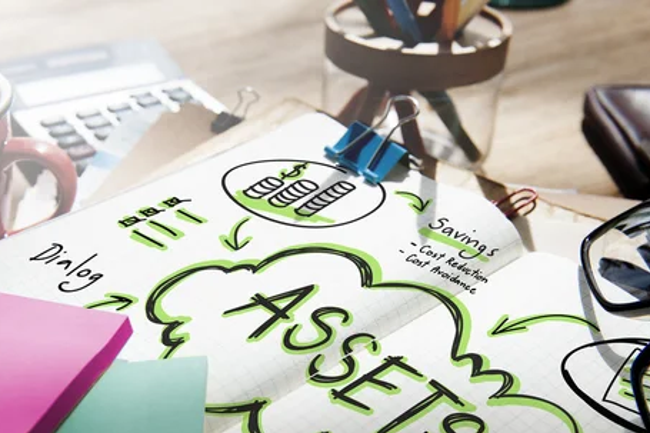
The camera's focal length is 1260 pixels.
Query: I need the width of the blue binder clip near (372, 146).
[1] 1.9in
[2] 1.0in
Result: [2] 1.0in
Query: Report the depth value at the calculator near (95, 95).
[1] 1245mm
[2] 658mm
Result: [2] 658mm
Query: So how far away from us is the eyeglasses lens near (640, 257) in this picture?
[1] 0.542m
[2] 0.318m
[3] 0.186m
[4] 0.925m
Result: [1] 0.542m
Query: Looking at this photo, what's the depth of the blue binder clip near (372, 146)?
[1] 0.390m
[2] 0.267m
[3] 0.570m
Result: [3] 0.570m
